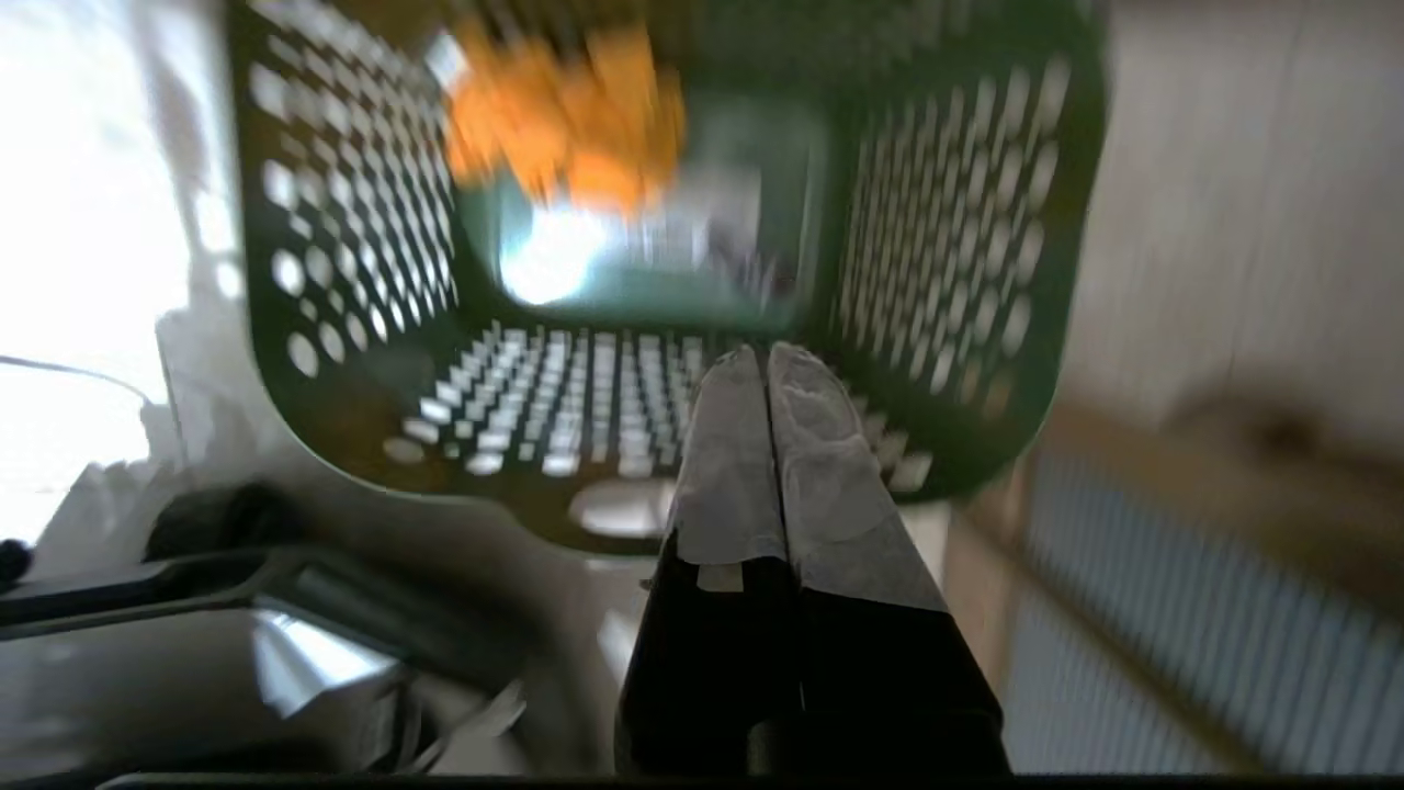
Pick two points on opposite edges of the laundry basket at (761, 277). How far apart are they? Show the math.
Real span: about 40.2 cm
Opposite edges: (248, 277), (1074, 277)
Span in the image = 1074 - 248 = 826 px
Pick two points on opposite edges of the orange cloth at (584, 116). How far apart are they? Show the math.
Real span: about 17.4 cm
Opposite edges: (451, 106), (684, 124)
Span in the image = sqrt((684 - 451)^2 + (124 - 106)^2) = 234 px
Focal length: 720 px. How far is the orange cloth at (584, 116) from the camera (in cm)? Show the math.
Distance = focal length * real span / span in the image = 720 * 17.4 / 234 = 53.5 cm
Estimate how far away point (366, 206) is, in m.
0.411
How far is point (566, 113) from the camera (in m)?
0.502
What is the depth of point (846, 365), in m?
0.575
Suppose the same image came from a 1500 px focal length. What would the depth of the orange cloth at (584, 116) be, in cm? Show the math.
Distance = focal length * real span / span in the image = 1500 * 17.4 / 234 = 111.5 cm
